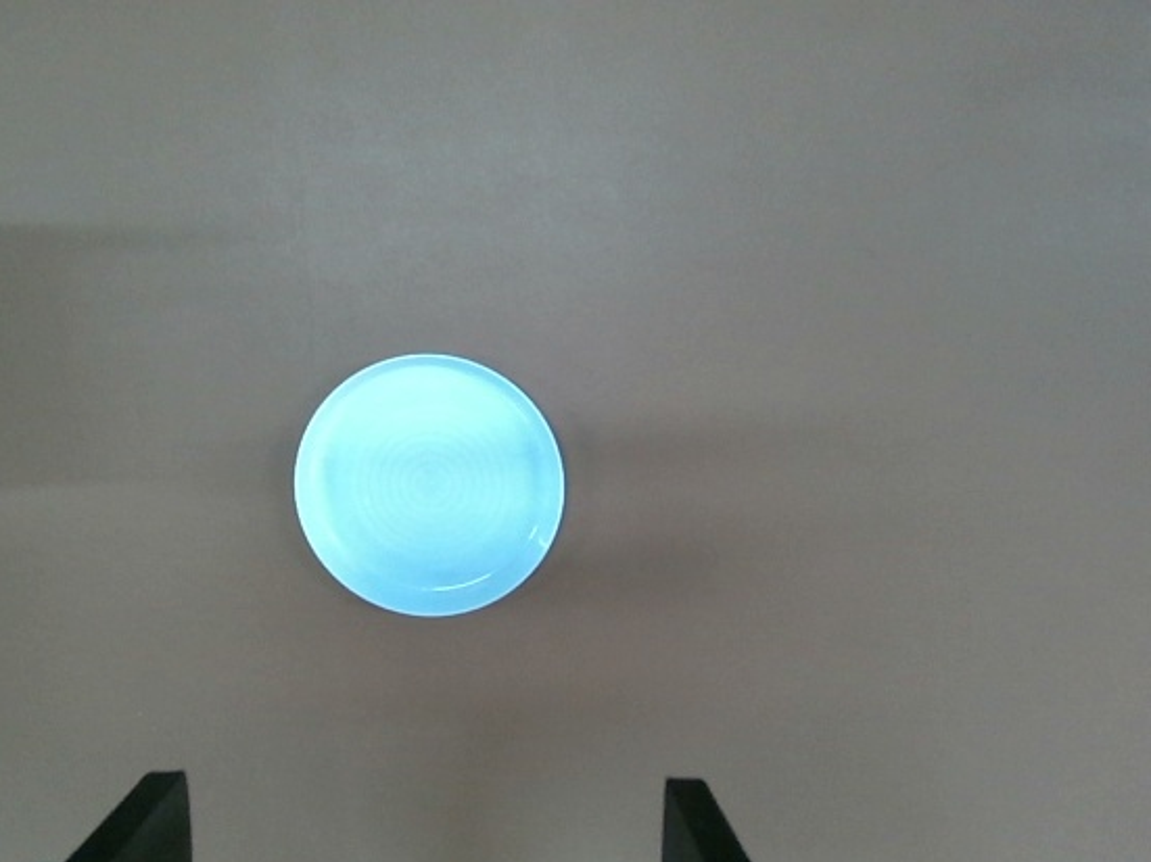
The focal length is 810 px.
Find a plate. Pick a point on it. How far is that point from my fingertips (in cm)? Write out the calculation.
Where the fingertips would meet: pixel (434, 798), depth ~ 16.4 cm
Plate: pixel (429, 481), depth ~ 56.9 cm
Ahead = object depth - fingertip depth = 56.9 - 16.4 = 40.5 cm
Right of the fingertips ~ -3.0 cm
Down from the fingertips ~ -7.6 cm
Total distance = sqrt(ahead**2 + right**2 + down**2) = sqrt(40.5**2 + (-3.0)**2 + (-7.6)**2) = 41.3 cm
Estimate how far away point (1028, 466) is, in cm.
56.1
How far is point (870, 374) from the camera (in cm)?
54.7
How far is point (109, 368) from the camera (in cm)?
55.3
